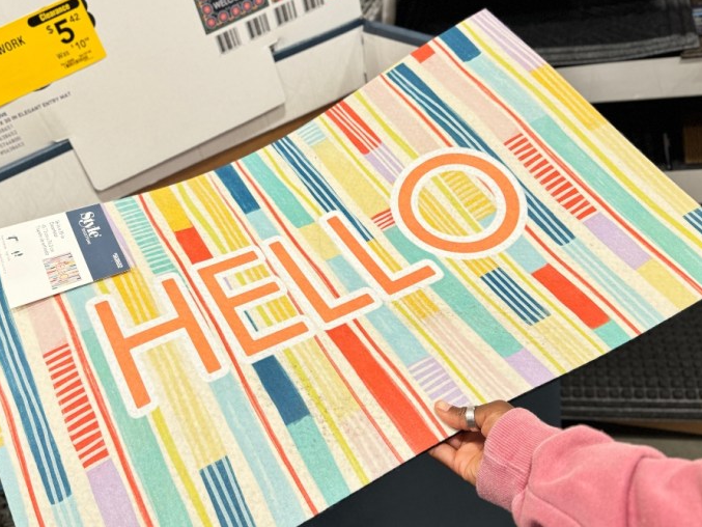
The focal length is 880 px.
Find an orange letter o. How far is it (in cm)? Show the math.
Position in the image: (455, 243)
Opposite edges: (394, 189), (526, 218)
Size in the image = √((526 − 394)² + (218 − 189)²) = 135 px
Actual size ≈ 16.6 cm
Depth = focal length × actual size / size in the image = 880 × 16.6 / 135 = 108.2 cm
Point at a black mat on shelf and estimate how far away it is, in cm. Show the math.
Position in the image: (576, 11)
Opposite edges: (397, 11), (692, 16)
Size in the image = √((692 − 397)² + (16 − 11)²) = 295 px
Actual size ≈ 50.0 cm
Depth = focal length × actual size / size in the image = 880 × 50.0 / 295 = 149.2 cm
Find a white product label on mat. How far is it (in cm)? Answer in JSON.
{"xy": [57, 253], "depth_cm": 108.0}
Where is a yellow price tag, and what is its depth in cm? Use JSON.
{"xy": [30, 52], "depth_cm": 112.8}
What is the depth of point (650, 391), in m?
1.660
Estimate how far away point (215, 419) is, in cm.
94.0
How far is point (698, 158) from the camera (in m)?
1.523
